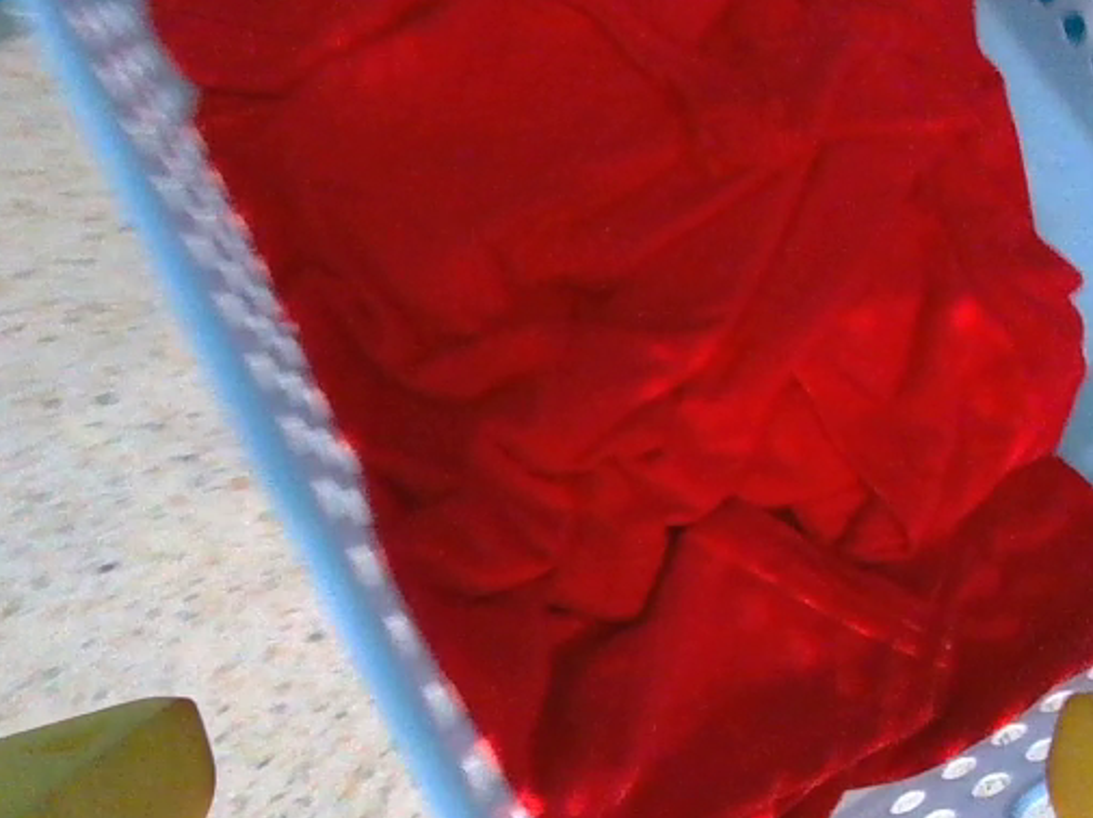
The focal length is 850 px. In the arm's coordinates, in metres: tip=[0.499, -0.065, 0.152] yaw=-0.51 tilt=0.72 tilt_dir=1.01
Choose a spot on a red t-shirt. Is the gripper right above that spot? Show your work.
Red t-shirt: pixel (656, 375)
Going straight down, the gripper lands at: (608, 696)
Error right in the image ≈ 0.011 m
Error up in the image ≈ 0.072 m
Image right, in the arm's axes = (cos(yaw), sin(yaw)) = (cos(-0.51), sin(-0.51)) = (0.873, -0.488)
Image up, in the arm's axes = (-sin(yaw), cos(yaw)) = (0.488, 0.873)
Move = error right × image right + error up × image up = 0.011 × (0.873, -0.488) + 0.072 × (0.488, 0.873) = (0.045, 0.057) m
New position = tip + move = (0.499, -0.065) + (0.045, 0.057) = (0.544, -0.008) m
Distance to move = √(0.045² + 0.057²) = 0.073 m
Lined up (within 0.02 m)? 0.073 ≥ 0.02, so no
